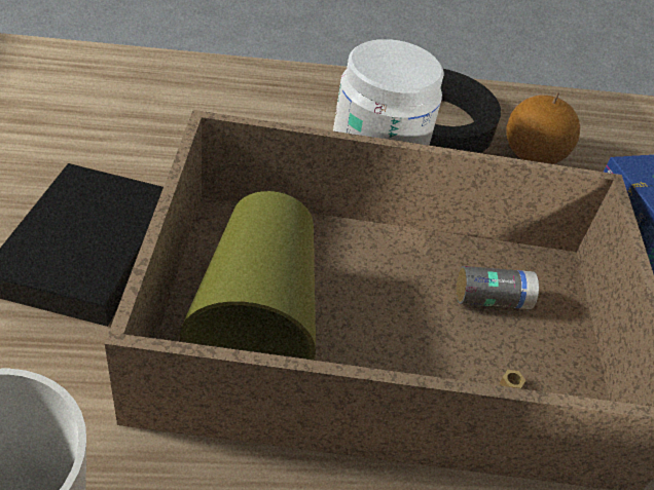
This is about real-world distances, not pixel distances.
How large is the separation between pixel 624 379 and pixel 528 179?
15.0 cm

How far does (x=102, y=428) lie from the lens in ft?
1.339

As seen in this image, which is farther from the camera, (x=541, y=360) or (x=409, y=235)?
(x=409, y=235)

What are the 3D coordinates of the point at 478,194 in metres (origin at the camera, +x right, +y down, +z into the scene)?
(0.108, -0.036, 0.521)

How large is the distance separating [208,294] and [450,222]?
0.218 meters

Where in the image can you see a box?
(75,246)

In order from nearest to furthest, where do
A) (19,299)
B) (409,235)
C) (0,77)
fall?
(19,299)
(409,235)
(0,77)

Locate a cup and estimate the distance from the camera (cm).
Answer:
[261, 277], 39.8 cm

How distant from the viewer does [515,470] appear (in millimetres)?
411

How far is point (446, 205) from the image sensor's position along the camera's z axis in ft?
1.743

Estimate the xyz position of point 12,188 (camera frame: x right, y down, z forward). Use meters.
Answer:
(-0.226, -0.041, 0.533)

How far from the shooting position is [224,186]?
21.12 inches

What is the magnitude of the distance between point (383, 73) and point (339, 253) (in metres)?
0.129

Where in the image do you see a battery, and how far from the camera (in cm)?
(497, 288), 48.5 cm

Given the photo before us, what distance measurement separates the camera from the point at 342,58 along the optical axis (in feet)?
6.982

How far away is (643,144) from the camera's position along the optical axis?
672mm

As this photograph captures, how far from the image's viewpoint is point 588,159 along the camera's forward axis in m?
0.644

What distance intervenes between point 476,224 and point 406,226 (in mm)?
52

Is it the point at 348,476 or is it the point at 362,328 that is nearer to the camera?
the point at 348,476

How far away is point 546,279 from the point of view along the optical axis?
0.527 meters
